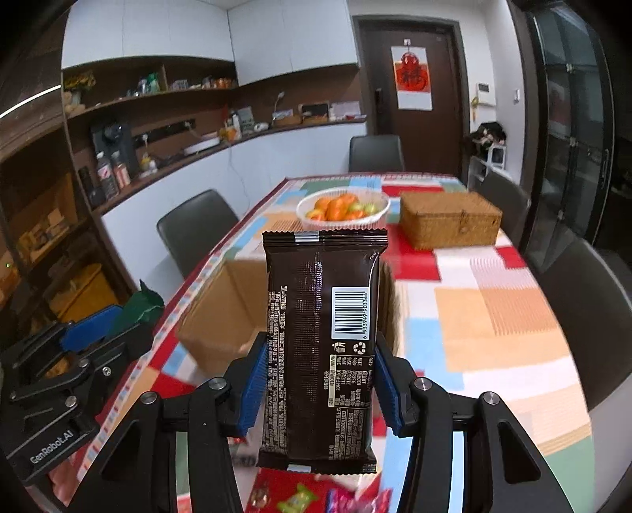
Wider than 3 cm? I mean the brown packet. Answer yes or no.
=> yes
